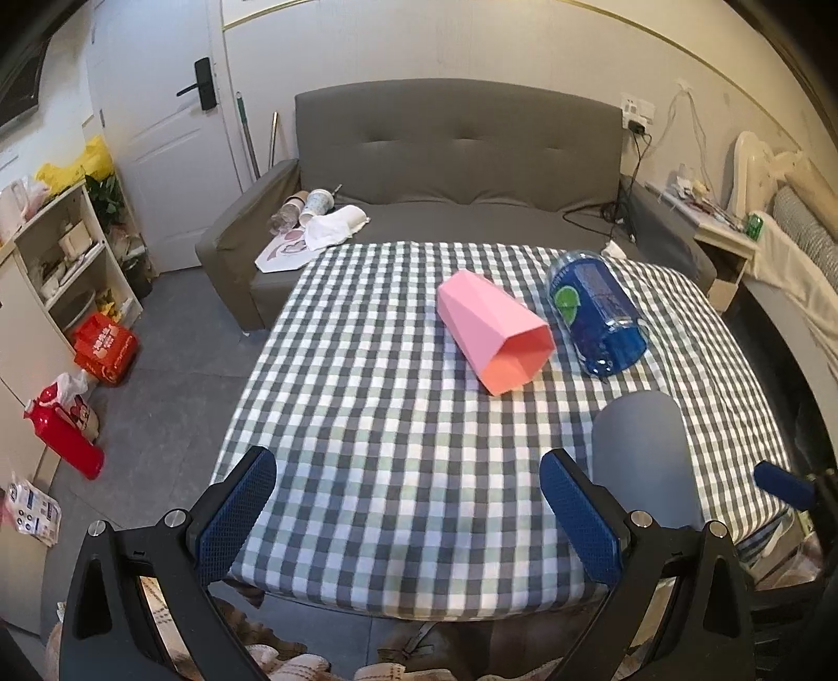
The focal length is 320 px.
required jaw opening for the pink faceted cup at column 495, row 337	5.9 centimeters
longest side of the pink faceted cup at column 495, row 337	10.9 centimeters
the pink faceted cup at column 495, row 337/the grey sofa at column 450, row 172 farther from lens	the grey sofa
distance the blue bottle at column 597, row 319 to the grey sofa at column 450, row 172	93.0 centimeters
